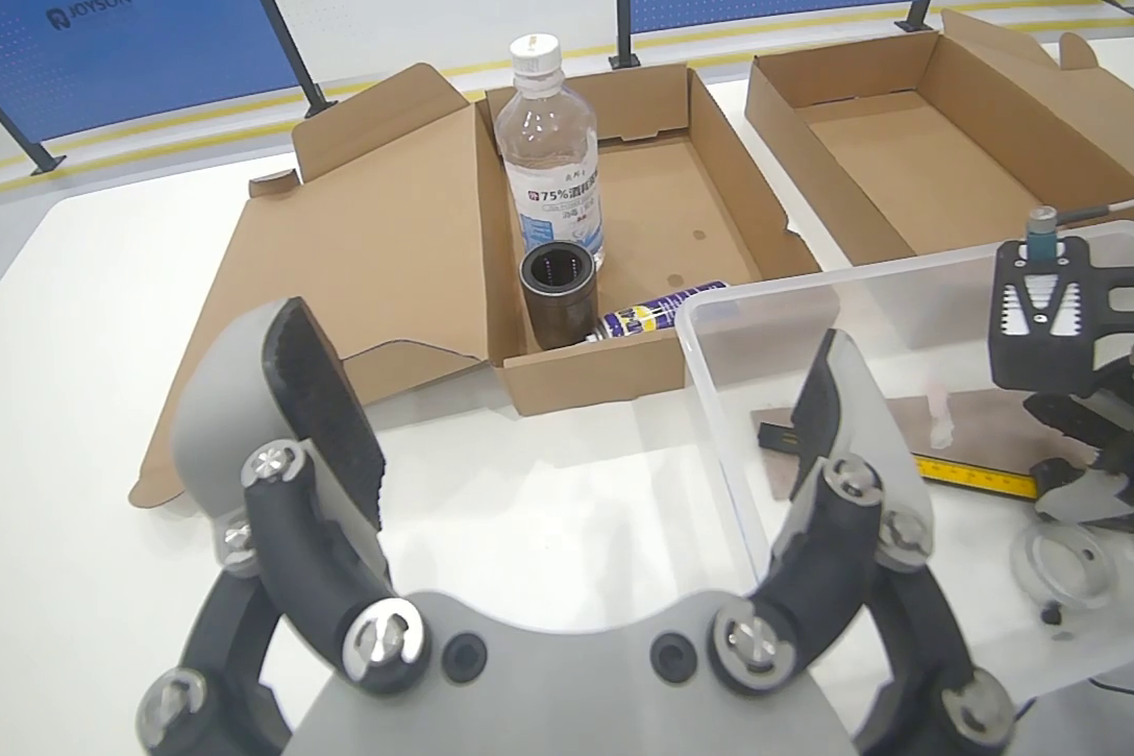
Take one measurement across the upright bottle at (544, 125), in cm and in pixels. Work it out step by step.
Physical size: about 13.4 cm
Edges: (535, 33), (556, 241)
Size in the image = sqrt((556 - 535)^2 + (241 - 33)^2) = 209 px
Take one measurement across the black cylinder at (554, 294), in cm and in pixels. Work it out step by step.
Physical size: about 4.8 cm
Edges: (525, 302), (596, 284)
Size in the image = sqrt((596 - 525)^2 + (302 - 284)^2) = 73 px
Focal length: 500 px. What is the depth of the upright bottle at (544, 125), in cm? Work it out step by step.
Distance = focal length * physical size / size in the image = 500 * 13.4 / 209 = 32.1 cm
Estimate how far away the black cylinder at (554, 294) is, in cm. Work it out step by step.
Distance = focal length * physical size / size in the image = 500 * 4.8 / 73 = 32.9 cm
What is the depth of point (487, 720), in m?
0.055
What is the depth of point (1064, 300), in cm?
18.9
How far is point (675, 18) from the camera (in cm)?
228.1
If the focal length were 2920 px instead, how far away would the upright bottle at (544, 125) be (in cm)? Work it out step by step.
Distance = focal length * physical size / size in the image = 2920 * 13.4 / 209 = 187.2 cm
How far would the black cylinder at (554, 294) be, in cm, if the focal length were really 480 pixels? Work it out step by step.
Distance = focal length * physical size / size in the image = 480 * 4.8 / 73 = 31.6 cm
